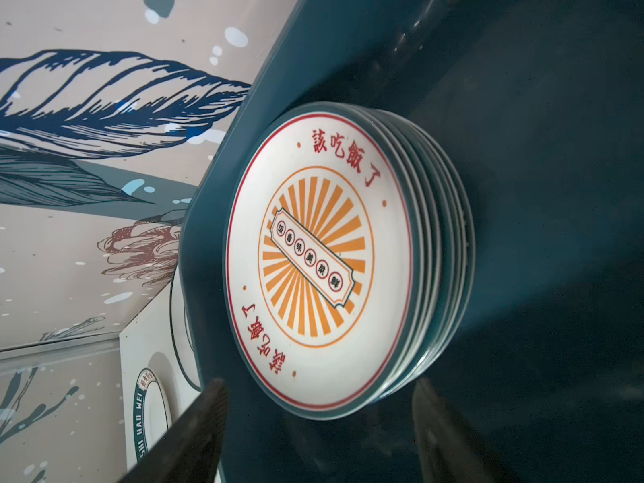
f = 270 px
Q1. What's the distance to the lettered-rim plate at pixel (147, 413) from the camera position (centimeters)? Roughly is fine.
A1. 50 centimeters

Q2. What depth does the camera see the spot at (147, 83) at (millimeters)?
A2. 191 millimeters

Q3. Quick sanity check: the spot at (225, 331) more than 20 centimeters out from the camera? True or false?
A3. true

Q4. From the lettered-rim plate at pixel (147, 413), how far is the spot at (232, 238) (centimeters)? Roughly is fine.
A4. 46 centimeters

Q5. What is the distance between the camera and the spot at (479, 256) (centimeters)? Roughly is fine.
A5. 15 centimeters

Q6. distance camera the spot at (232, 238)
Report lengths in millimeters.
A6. 237 millimeters

